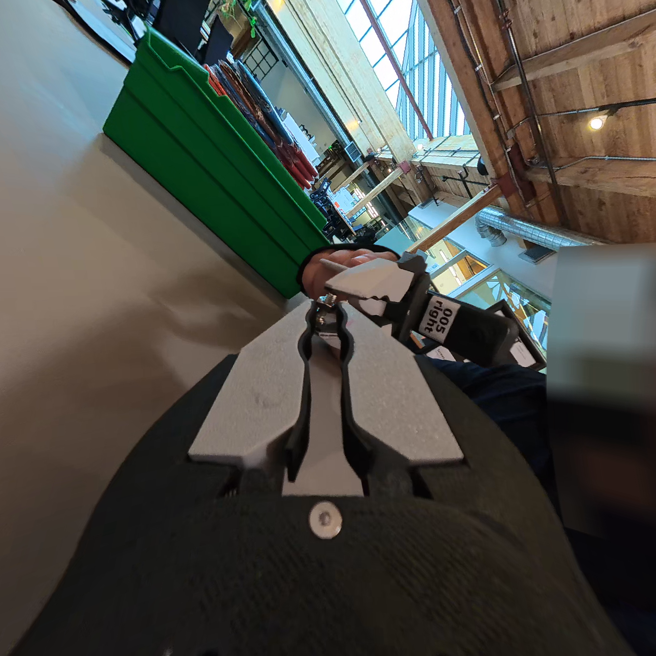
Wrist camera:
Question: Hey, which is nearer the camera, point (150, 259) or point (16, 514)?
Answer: point (16, 514)

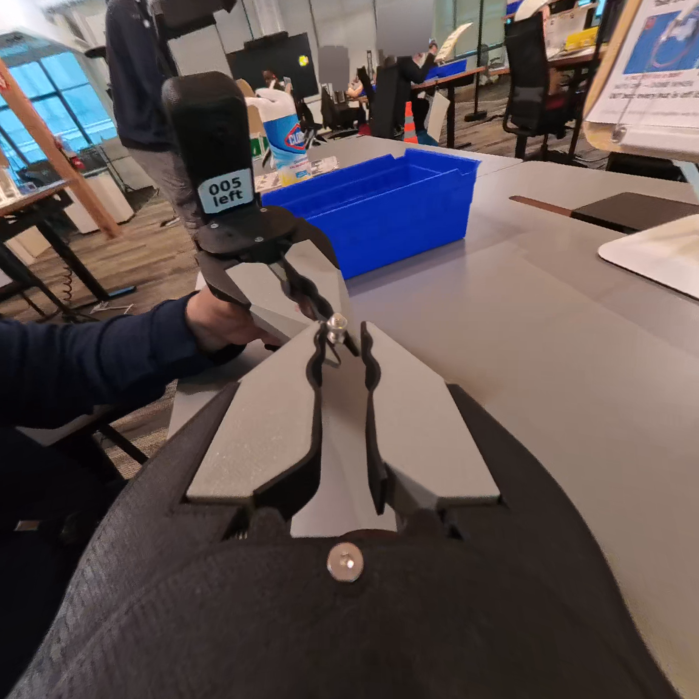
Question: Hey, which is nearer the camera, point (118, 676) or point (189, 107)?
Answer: point (118, 676)

